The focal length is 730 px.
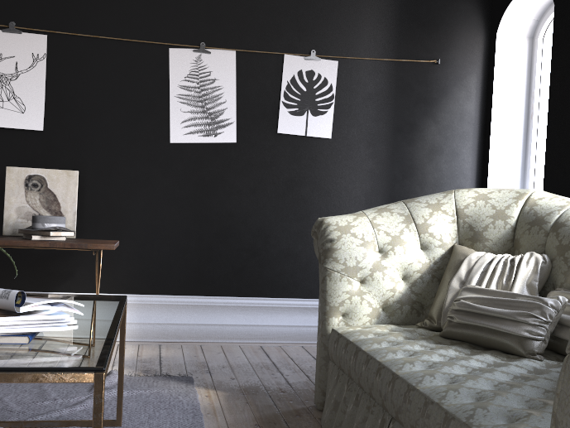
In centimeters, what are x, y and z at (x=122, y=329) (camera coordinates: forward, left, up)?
(312, 69, -49)

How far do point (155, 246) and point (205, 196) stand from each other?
499mm

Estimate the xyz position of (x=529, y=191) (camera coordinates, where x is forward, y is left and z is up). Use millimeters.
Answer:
(3561, -1201, 110)

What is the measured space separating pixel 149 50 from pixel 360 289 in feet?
8.52

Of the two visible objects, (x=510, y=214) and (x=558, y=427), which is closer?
(x=558, y=427)

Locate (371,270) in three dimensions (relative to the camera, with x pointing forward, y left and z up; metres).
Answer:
(3.54, -0.42, -0.27)

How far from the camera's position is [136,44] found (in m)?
5.19

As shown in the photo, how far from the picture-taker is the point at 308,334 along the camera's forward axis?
5374 millimetres

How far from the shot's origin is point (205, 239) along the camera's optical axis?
17.3 feet

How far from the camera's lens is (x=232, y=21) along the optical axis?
17.4 ft

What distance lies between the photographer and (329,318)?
3505 millimetres

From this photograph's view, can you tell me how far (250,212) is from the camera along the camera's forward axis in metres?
5.33

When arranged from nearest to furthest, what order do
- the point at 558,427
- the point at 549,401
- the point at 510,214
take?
the point at 558,427 < the point at 549,401 < the point at 510,214

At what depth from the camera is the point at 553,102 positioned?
4682 mm

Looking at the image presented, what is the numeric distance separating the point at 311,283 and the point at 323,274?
6.13 feet

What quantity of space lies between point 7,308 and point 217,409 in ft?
5.59

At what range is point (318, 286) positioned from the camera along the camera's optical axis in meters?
5.43

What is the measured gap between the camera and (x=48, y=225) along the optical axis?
176 inches

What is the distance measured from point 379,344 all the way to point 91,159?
292 cm

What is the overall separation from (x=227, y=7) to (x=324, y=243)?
2.41m

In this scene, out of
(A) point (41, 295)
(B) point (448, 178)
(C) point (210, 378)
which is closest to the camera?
(A) point (41, 295)

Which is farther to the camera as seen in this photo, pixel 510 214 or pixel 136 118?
pixel 136 118
